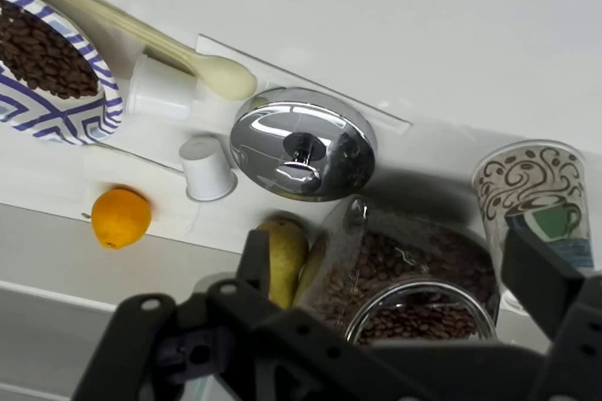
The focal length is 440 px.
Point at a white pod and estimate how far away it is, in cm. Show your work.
Location: (207, 168)
Endpoints: (201, 134), (215, 200)
Apparent size = √((215 − 201)² + (200 − 134)²) = 67 px
Physical size ≈ 6.3 cm
Distance = focal length × physical size ÷ apparent size = 440 × 6.3 ÷ 67 = 41.4 cm
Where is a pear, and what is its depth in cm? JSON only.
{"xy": [285, 261], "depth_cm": 45.3}
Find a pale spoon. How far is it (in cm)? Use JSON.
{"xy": [226, 75], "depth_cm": 33.5}
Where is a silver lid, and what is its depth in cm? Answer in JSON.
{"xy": [303, 145], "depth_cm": 36.3}
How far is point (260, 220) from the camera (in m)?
0.501
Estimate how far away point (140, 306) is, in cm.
10.5
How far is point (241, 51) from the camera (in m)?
0.321
